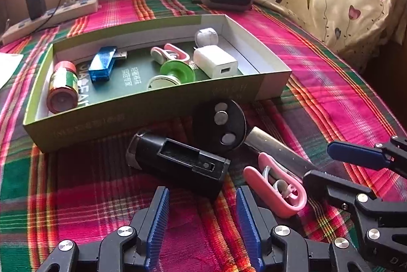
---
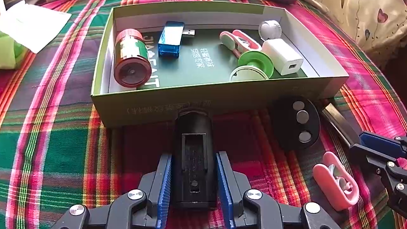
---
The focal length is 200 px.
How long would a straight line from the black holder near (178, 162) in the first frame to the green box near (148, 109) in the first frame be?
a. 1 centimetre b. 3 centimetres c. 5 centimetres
c
